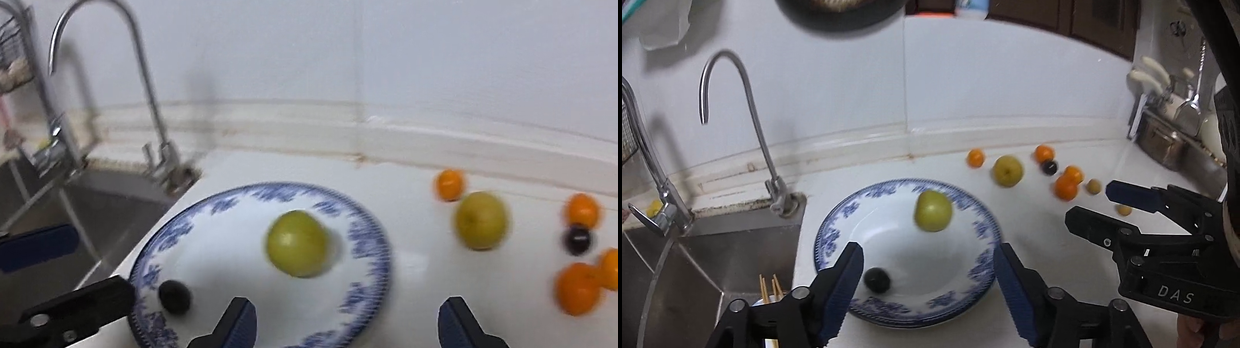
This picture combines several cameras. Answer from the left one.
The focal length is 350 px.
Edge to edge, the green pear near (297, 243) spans 5.0 cm.
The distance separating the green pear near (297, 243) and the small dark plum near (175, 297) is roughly 10.2 cm.
